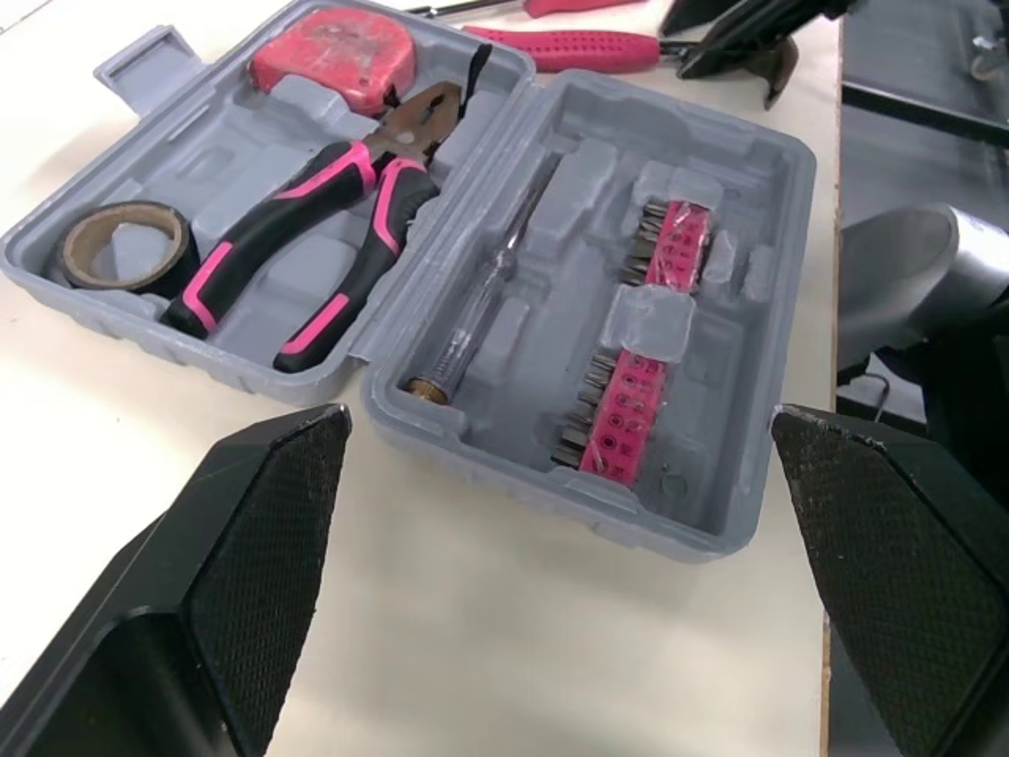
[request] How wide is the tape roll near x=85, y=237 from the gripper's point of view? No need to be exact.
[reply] 4 cm, roughly.
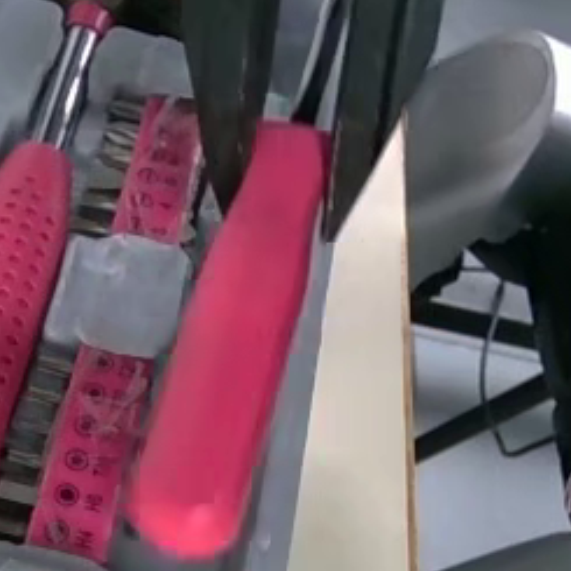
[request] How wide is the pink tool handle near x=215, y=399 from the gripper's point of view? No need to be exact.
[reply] 2 cm, roughly.
